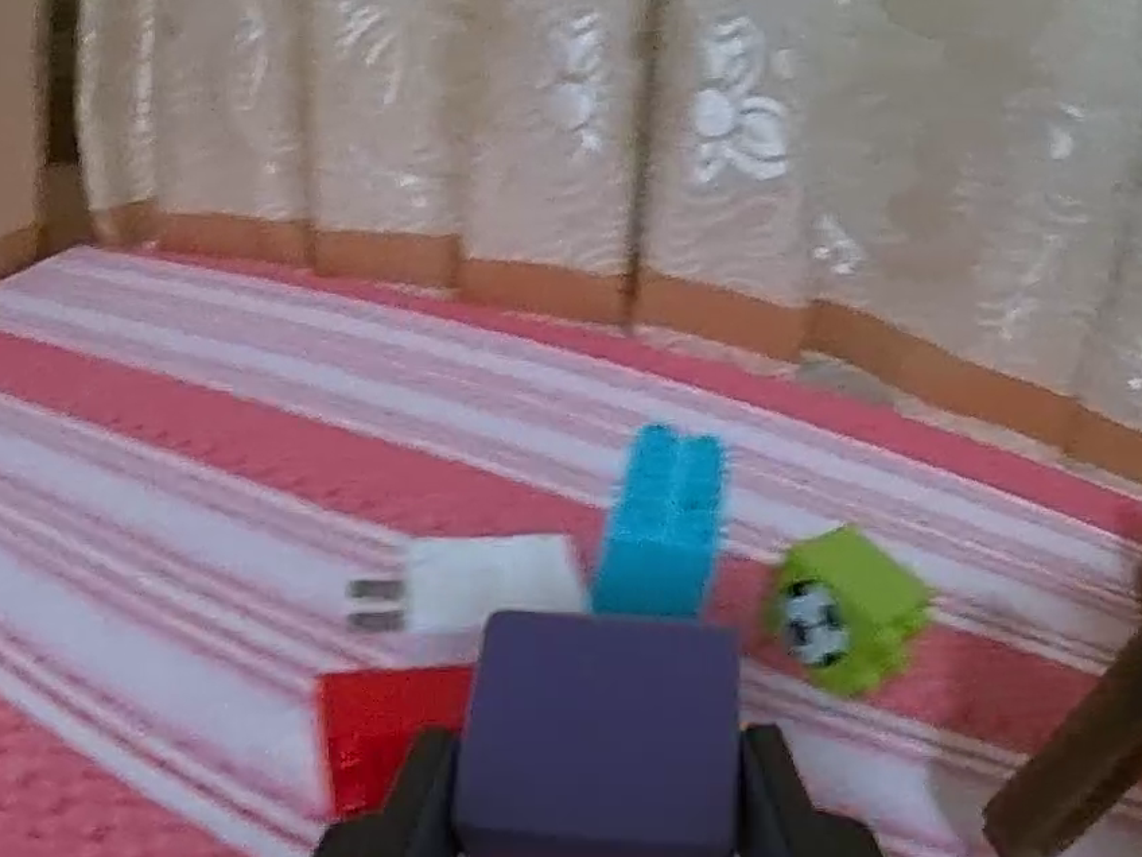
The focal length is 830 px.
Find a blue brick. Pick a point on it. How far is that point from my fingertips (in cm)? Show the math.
Where the fingertips would meet: pixel (597, 757), depth ~ 13.1 cm
Blue brick: pixel (669, 504), depth ~ 23.3 cm
Ahead = object depth - fingertip depth = 23.3 - 13.1 = 10.2 cm
Right of the fingertips ~ 2.0 cm
Down from the fingertips ~ -4.5 cm
Distance = sqrt(ahead**2 + right**2 + down**2) = sqrt(10.2**2 + 2.0**2 + (-4.5)**2) = 11.3 cm
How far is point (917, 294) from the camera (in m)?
0.388
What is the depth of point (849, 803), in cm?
20.3
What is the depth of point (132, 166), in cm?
43.4
